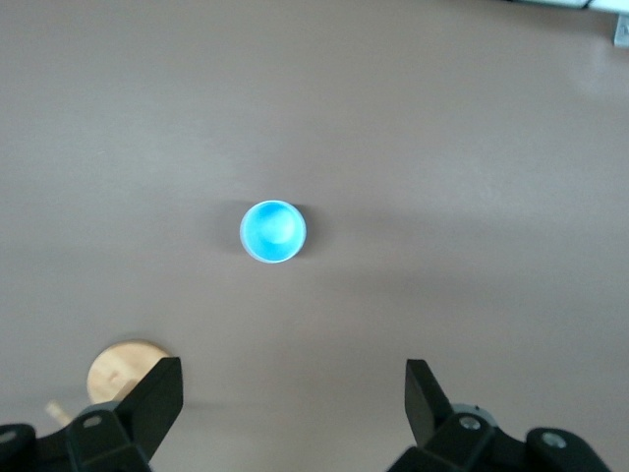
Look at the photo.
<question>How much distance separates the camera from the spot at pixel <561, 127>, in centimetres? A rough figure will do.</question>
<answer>Approx. 56 cm</answer>
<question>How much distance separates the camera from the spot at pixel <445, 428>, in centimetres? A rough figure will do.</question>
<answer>Approx. 10 cm</answer>
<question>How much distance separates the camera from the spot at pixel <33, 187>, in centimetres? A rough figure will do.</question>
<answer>Approx. 53 cm</answer>
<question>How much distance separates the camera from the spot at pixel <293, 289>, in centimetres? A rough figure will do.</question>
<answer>Approx. 57 cm</answer>
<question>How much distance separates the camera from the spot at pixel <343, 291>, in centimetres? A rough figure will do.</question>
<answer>Approx. 57 cm</answer>
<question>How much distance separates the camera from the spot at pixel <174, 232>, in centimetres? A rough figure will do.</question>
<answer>Approx. 55 cm</answer>
